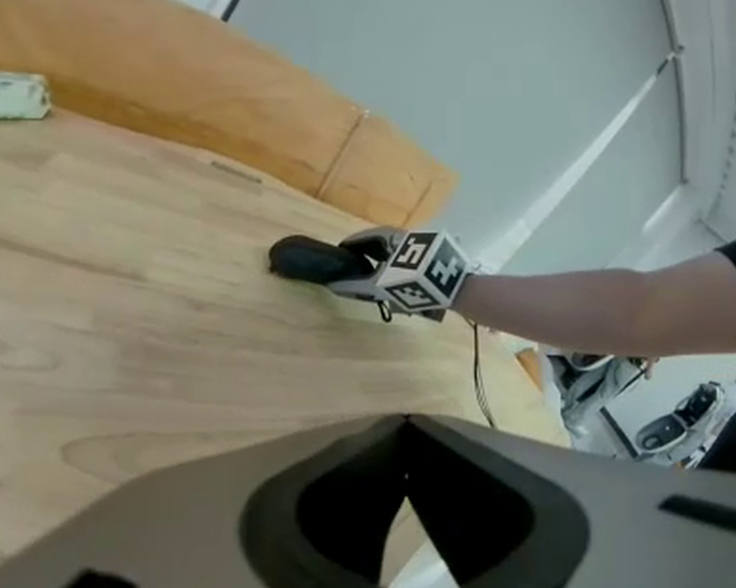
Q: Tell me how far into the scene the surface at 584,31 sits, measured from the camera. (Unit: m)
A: 0.737
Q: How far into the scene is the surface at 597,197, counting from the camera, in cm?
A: 156.9
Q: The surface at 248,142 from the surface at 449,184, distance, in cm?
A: 62.1
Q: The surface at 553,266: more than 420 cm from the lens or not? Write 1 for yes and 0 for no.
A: 0
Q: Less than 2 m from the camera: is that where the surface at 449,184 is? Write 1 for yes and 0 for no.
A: 1
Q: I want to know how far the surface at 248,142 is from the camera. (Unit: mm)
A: 605
